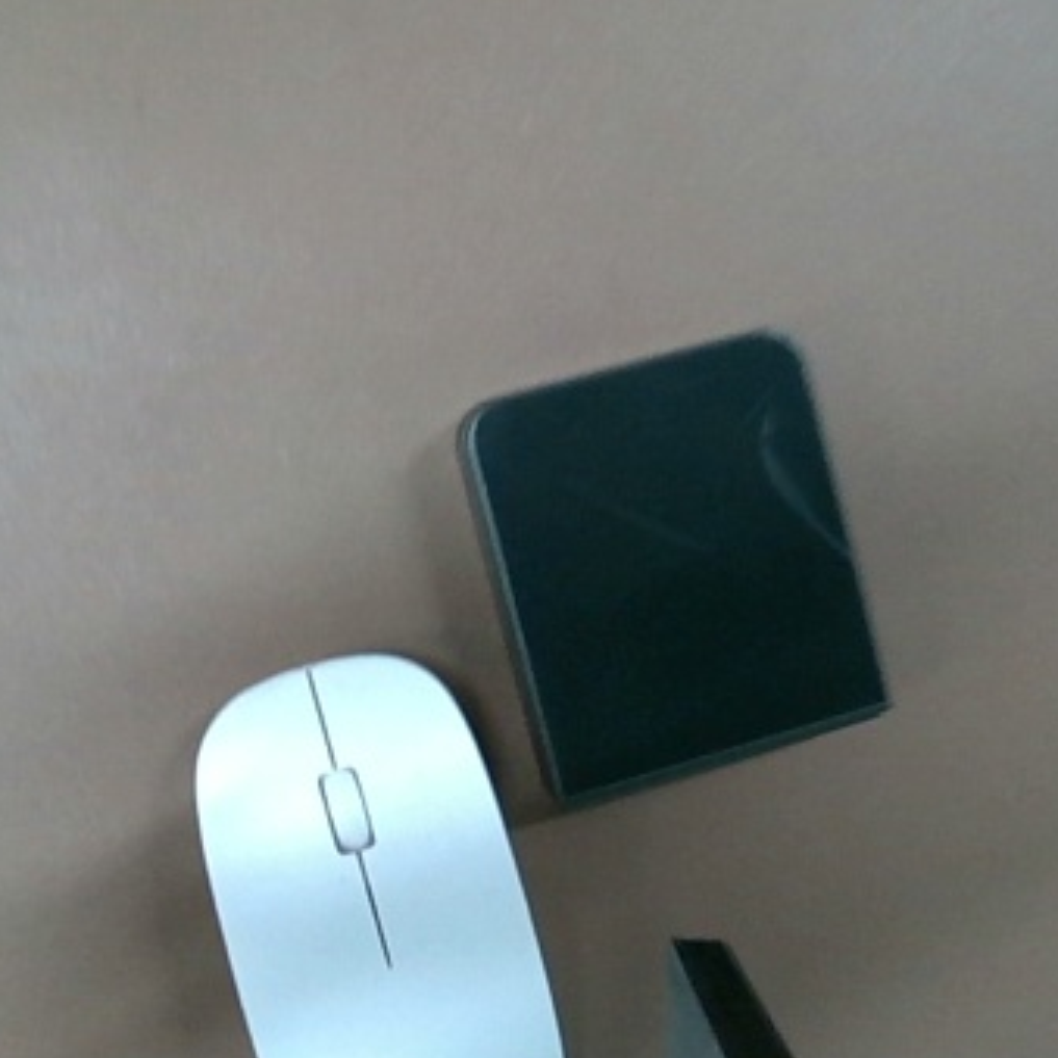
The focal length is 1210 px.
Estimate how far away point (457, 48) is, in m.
0.254
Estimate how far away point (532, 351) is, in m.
0.256
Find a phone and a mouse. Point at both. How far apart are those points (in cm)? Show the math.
Phone: at (678, 563), depth ≈ 24.1 cm
Mouse: at (379, 928), depth ≈ 22.4 cm
Difference across the image ≈ 9.0 cm
Depth difference = 24.1 − 22.4 = 1.7 cm
Distance = √(difference across the image² + depth difference²) = √(9.0² + 1.7²) = 9.2 cm
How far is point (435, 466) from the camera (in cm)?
25.4
